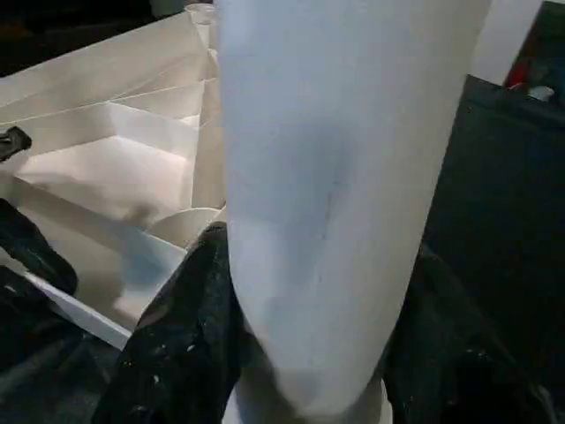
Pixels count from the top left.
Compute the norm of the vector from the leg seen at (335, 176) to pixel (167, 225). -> Measured point to point, the leg seen at (335, 176) and pixel (167, 225) are 194 mm apart.
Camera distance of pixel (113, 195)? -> The scene depth at pixel (113, 195) is 277 mm.
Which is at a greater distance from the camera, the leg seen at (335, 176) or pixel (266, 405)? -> In terms of distance to the camera, between the leg seen at (335, 176) and pixel (266, 405) the larger belongs to pixel (266, 405).
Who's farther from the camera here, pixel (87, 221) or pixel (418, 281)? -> Seen from the camera, of pixel (87, 221) and pixel (418, 281) the further one is pixel (87, 221).
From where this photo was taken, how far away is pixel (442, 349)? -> The z-distance from the camera to pixel (442, 349) is 58 mm.
